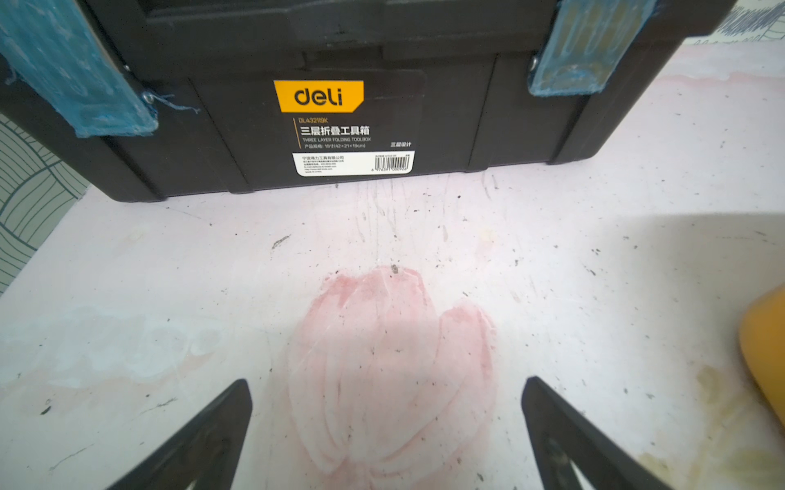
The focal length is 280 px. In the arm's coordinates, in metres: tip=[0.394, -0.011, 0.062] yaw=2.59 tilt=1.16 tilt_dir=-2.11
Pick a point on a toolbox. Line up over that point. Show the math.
Toolbox: at (340, 64)
Spot straight below the gripper: (392, 418)
Offset right in the image ≈ -0.023 m
Offset up in the image ≈ 0.137 m
Image right, in the arm's axes = (cos(yaw), sin(yaw)) = (cos(2.59), sin(2.59)) = (-0.852, 0.524)
Image up, in the arm's axes = (-sin(yaw), cos(yaw)) = (-0.524, -0.852)
Move = offset right * image right + offset up * image up = -0.023 * (-0.852, 0.524) + 0.137 * (-0.524, -0.852) = (-0.052, -0.129) m
Target = tip + move = (0.394, -0.011) + (-0.052, -0.129) = (0.342, -0.140) m
Distance to move = sqrt((-0.052)^2 + (-0.129)^2) = 0.139 m
Lined up already (within 0.02 m)? 0.139 >= 0.02, so no
